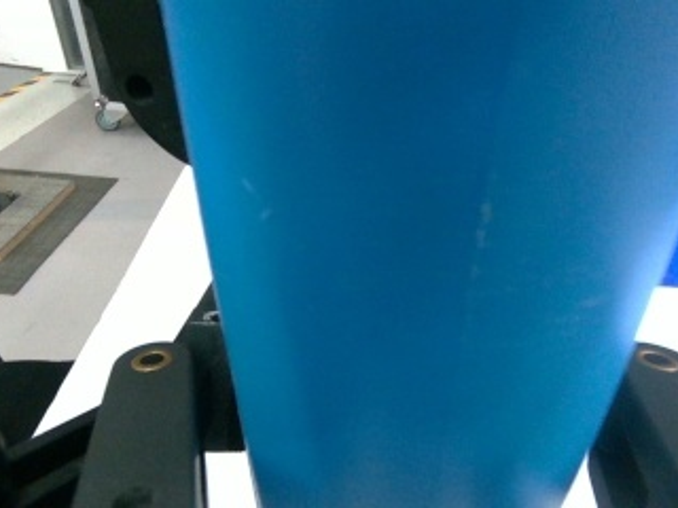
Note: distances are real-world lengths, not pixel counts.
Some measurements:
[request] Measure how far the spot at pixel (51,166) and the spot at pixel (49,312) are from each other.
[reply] 90.2 centimetres.
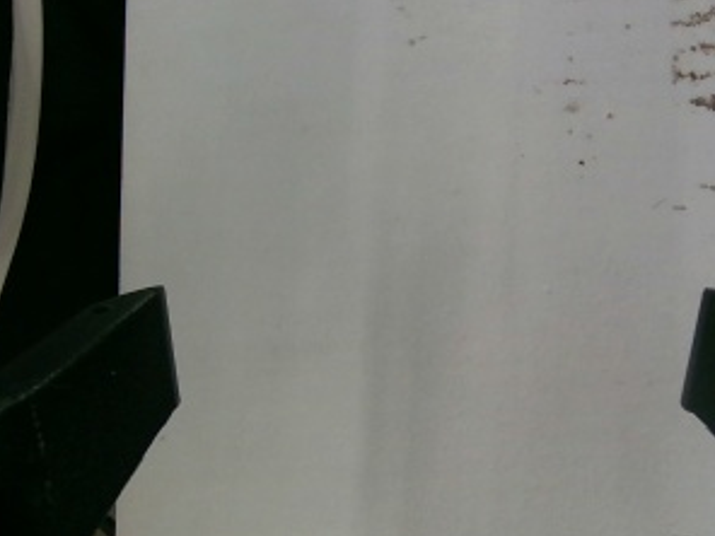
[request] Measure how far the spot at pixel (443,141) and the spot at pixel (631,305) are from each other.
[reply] 9.7 centimetres.
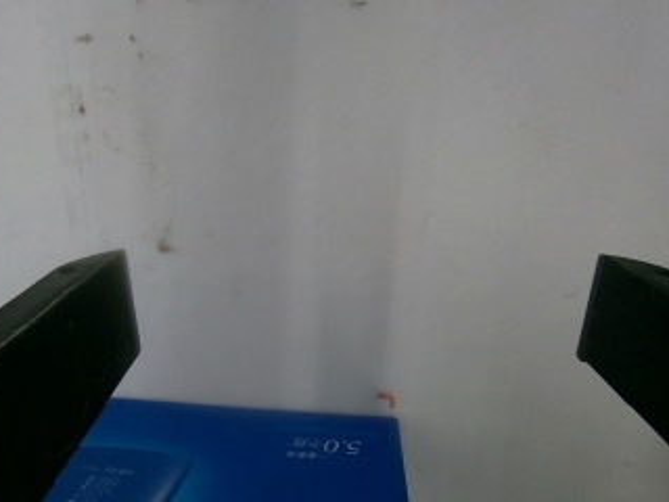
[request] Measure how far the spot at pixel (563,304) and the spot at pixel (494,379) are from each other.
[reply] 4.9 centimetres.
